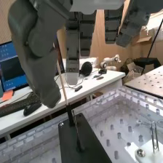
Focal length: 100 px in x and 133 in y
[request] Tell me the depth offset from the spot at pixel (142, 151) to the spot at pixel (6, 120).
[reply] 45.2 centimetres
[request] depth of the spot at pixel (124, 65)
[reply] 296.3 centimetres
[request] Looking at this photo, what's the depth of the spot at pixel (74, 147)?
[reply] 18.1 centimetres
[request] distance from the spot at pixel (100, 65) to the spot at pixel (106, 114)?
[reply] 254.2 centimetres
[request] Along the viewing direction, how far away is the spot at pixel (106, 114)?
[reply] 25.6 centimetres
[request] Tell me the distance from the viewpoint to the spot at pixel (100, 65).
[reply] 273.5 centimetres
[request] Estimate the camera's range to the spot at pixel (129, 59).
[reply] 304.8 centimetres
